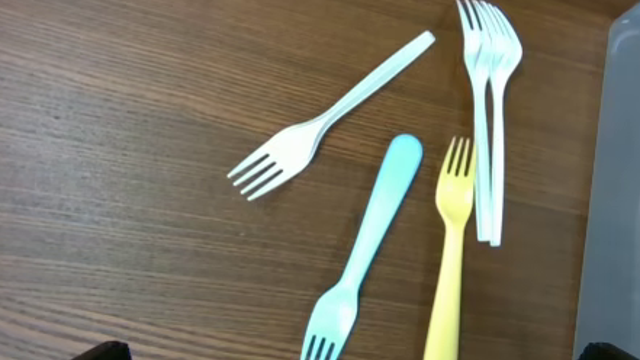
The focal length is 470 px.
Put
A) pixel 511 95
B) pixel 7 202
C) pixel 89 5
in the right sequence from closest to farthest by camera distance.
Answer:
pixel 7 202
pixel 89 5
pixel 511 95

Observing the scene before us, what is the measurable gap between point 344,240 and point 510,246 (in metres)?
0.111

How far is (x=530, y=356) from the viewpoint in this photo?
0.292 metres

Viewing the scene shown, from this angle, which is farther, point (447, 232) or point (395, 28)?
point (395, 28)

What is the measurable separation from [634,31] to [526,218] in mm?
150

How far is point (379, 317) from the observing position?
284mm

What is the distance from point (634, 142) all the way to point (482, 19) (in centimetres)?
12.7

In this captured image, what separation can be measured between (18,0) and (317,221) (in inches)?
8.42

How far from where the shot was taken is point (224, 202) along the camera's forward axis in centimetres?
28.4

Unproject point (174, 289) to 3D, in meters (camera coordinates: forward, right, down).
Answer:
(0.274, -0.082, 0.063)

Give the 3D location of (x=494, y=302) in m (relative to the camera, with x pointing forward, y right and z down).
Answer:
(0.294, 0.113, 0.080)

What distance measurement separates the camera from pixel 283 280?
0.923 ft

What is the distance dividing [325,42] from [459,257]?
162 mm

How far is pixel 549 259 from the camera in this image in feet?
0.995

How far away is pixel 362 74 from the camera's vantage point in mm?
307

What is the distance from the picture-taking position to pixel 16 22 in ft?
0.940

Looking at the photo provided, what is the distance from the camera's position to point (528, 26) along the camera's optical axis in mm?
327

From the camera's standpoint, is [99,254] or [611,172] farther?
[611,172]

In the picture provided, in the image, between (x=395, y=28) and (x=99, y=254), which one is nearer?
(x=99, y=254)

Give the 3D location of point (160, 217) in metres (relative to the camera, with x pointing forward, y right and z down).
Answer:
(0.279, -0.091, 0.022)

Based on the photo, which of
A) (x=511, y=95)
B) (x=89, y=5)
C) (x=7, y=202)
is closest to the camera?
(x=7, y=202)

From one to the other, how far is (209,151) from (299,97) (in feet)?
0.210

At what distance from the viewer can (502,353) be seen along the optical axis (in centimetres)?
29.0
